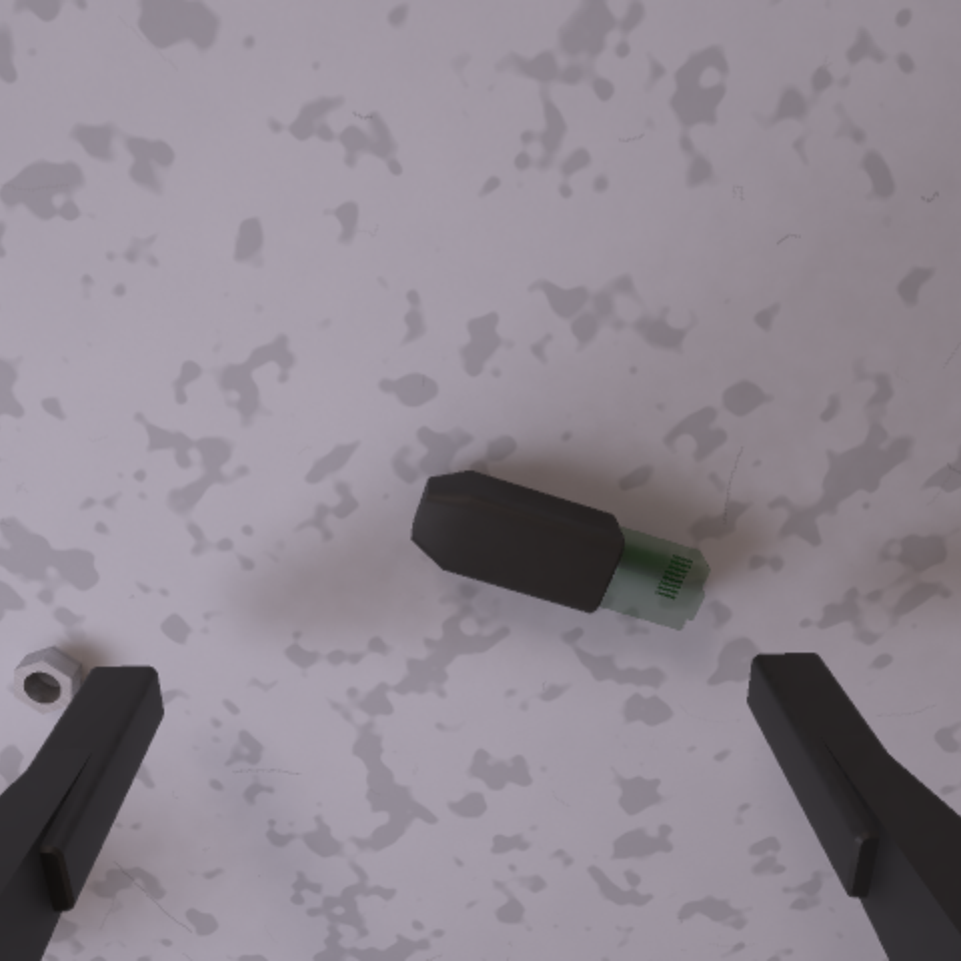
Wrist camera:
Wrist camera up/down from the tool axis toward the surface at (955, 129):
up
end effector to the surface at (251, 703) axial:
1.8 centimeters
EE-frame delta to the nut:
7.2 centimeters left, 1.2 centimeters down, 1.6 centimeters forward
